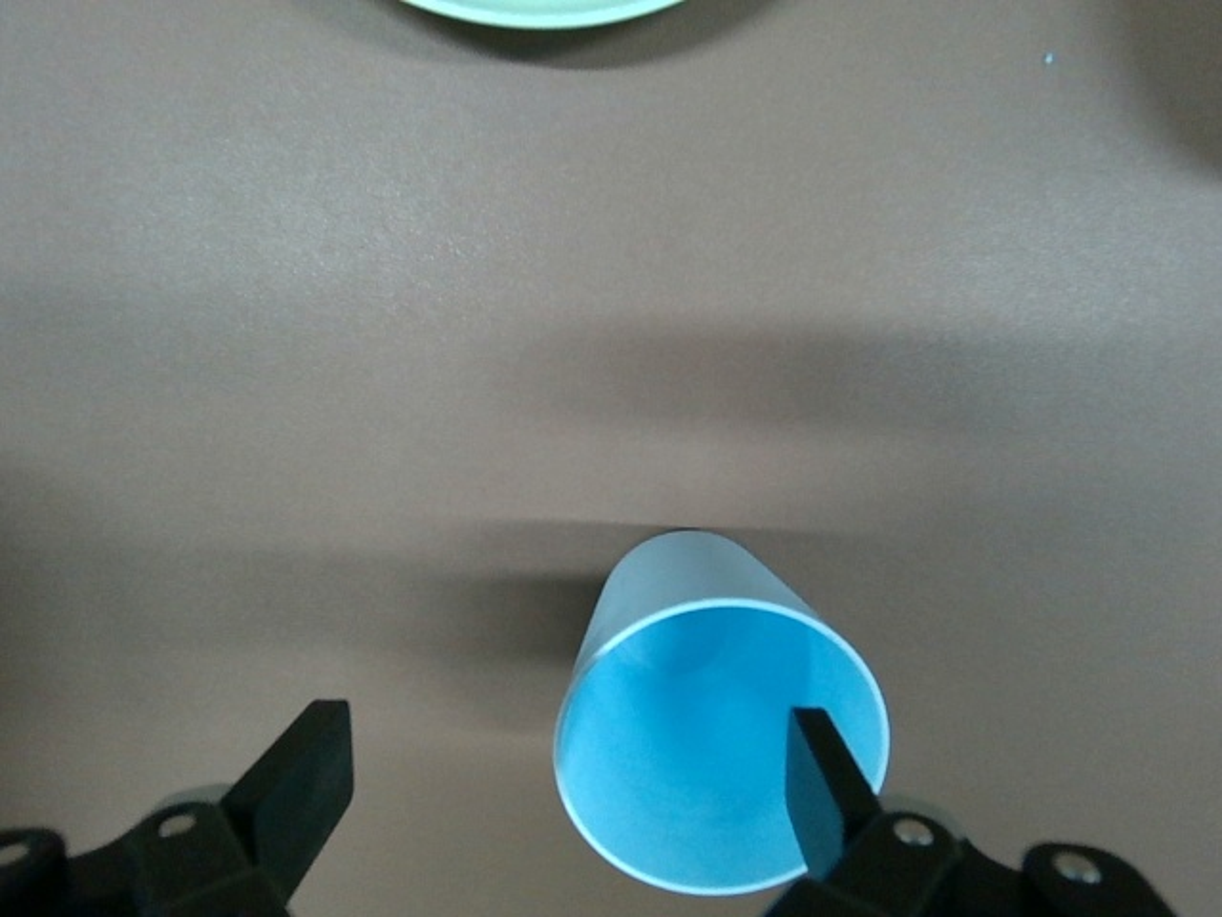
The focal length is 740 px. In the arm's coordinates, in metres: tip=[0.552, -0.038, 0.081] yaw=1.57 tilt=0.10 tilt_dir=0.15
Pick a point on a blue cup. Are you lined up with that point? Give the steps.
Blue cup: pixel (701, 650)
Where the gripper would land: (572, 727)
Gap right in the picture ~ 0.040 m
Gap up in the picture ~ -0.017 m (as if seen from straight overhead; perspective puts the point's pixel above the landing spot)
Picture right, in the arm's axes = (cos(yaw), sin(yaw)) = (cos(1.57), sin(1.57)) = (0.001, 1.000)
Picture up, in the arm's axes = (-sin(yaw), cos(yaw)) = (-1.000, 0.001)
Move = gap right * picture right + gap up * picture up = 0.040 * (0.001, 1.000) + (-0.017) * (-1.000, 0.001) = (0.017, 0.040) m
New position = tip + move = (0.552, -0.038) + (0.017, 0.040) = (0.569, 0.002) m
Length of the move = sqrt(0.017**2 + 0.040**2) = 0.043 m
Lined up (within 0.02 m)? 0.043 >= 0.02, so no
